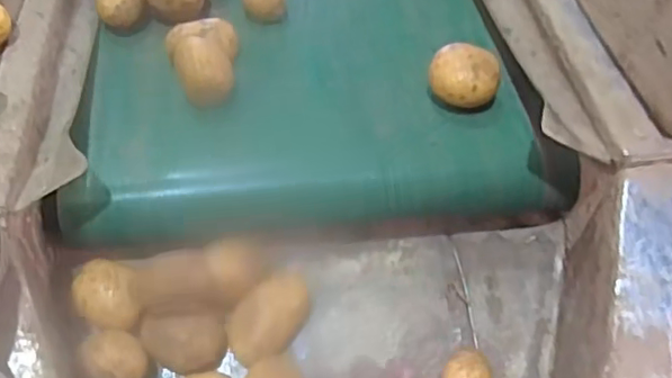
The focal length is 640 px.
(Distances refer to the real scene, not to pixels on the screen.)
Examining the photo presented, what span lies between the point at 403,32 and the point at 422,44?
0.087 feet

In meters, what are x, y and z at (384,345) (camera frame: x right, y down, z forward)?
(0.037, 0.125, 0.515)

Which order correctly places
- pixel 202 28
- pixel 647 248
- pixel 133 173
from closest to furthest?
1. pixel 647 248
2. pixel 133 173
3. pixel 202 28

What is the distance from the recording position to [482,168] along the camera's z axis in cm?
51.9

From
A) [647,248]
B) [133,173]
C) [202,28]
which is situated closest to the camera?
[647,248]

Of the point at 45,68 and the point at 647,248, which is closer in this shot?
the point at 647,248

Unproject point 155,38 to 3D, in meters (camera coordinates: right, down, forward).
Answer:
(-0.168, -0.139, 0.584)

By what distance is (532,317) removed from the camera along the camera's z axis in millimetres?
529

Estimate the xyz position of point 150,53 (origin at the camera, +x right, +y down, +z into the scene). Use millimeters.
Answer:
(-169, -123, 570)

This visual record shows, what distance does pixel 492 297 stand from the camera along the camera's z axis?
532 millimetres

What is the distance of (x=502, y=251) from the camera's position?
0.549m

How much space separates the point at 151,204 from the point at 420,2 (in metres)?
0.327

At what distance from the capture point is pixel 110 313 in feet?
1.520

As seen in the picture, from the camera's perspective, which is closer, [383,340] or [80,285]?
[80,285]

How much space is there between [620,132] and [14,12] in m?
0.475

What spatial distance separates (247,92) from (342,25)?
0.405ft

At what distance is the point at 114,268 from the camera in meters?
0.479

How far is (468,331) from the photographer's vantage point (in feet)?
1.717

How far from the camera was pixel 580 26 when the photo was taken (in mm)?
521

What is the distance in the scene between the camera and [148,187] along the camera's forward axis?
1.600 feet

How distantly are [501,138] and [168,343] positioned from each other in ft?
0.978

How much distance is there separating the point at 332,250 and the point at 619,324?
0.709ft

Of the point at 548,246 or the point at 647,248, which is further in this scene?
the point at 548,246
